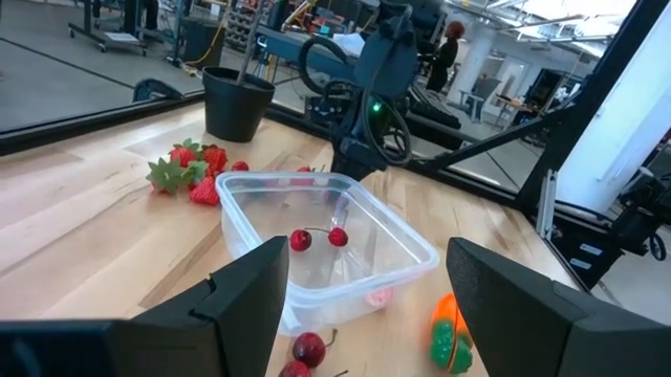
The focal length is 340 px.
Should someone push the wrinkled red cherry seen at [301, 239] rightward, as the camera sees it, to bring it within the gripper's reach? Yes.
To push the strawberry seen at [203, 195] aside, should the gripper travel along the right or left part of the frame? Left.
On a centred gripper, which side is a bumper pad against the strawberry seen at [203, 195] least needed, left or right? Right.
